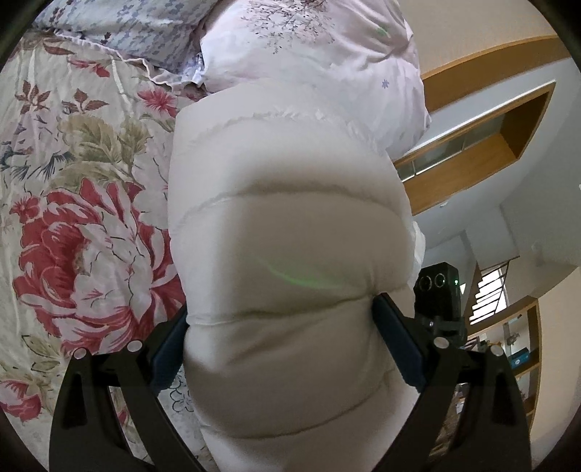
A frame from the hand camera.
The image puts the spot at pixel x=352, y=230 at a depth of 0.104 meters.
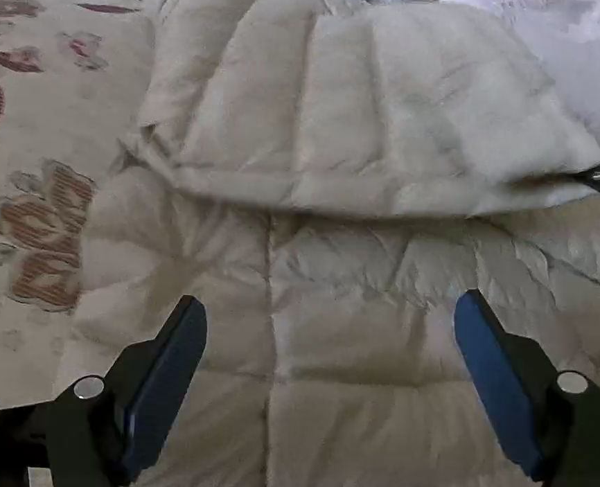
The image puts the spot at pixel x=429, y=320 at a depth of 0.185 meters.
